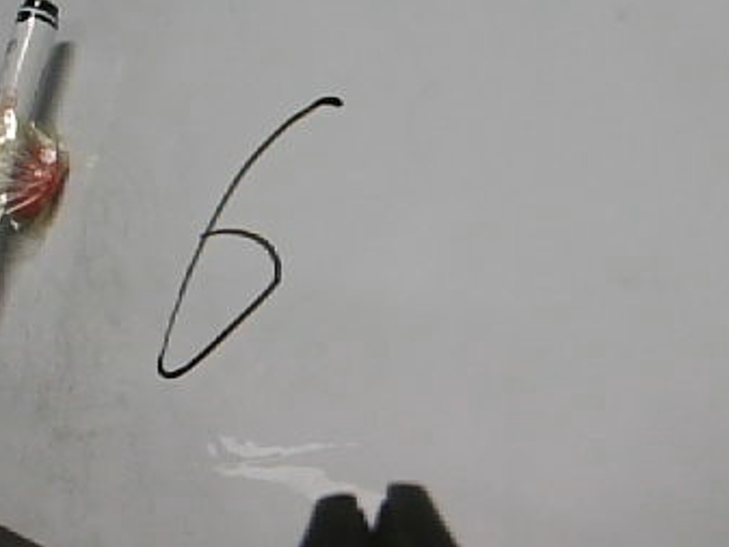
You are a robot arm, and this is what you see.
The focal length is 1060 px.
How far into the scene is the spot at [470, 407], counting from the camera?
Options: 0.110 metres | 0.068 metres | 0.180 metres | 0.293 metres
0.293 metres

Which one is farther, camera-wise: the spot at [632, 232] or the spot at [256, 76]?
Options: the spot at [256, 76] | the spot at [632, 232]
the spot at [256, 76]

depth from camera for the spot at [487, 524]
Options: 0.581 metres | 1.198 metres | 0.282 metres
0.282 metres

Estimate the distance from the camera to the spot at [526, 163].
Options: 0.792 metres | 0.307 metres | 0.493 metres
0.307 metres

